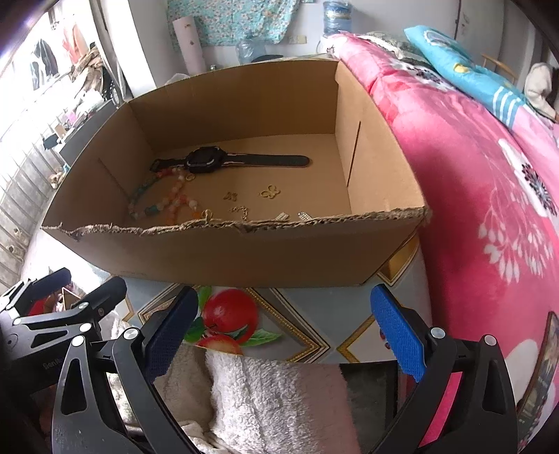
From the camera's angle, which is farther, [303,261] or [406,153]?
[406,153]

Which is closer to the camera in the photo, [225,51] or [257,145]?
[257,145]

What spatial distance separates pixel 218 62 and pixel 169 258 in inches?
89.75

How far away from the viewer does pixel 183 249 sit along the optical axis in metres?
0.104

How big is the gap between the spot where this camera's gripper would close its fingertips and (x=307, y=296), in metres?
0.050

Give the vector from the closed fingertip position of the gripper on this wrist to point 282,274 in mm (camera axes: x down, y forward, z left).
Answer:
(-7, 11, 3)

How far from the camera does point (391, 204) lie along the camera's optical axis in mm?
109

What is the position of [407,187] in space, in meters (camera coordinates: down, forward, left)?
(-0.020, 0.089, -0.058)

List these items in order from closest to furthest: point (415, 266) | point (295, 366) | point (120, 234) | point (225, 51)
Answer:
point (120, 234) < point (295, 366) < point (415, 266) < point (225, 51)

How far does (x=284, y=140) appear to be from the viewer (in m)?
0.272

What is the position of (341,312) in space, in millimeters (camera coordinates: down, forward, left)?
(68, 162, -46)

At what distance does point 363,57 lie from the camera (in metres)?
0.421

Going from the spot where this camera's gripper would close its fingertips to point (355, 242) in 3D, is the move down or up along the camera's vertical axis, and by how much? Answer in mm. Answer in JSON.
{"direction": "up", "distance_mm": 30}

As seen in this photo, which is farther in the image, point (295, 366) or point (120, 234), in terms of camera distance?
point (295, 366)

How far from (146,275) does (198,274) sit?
7.0 centimetres

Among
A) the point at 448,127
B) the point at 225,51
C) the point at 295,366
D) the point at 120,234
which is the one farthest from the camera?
the point at 225,51

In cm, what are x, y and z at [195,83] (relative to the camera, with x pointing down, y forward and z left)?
(-18.3, 20.5, 11.3)

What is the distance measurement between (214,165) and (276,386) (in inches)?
9.69

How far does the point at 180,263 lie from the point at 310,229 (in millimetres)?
92

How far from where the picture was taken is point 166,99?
0.218 metres

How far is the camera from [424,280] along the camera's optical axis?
179 mm

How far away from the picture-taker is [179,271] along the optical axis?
0.143m

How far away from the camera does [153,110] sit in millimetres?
228

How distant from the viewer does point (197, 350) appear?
0.525 ft

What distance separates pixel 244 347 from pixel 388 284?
13.4 centimetres

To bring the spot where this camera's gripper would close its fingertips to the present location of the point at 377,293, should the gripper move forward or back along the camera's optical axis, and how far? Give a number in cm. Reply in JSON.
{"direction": "back", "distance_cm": 2.7}

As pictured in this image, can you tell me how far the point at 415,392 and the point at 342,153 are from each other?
23.8cm
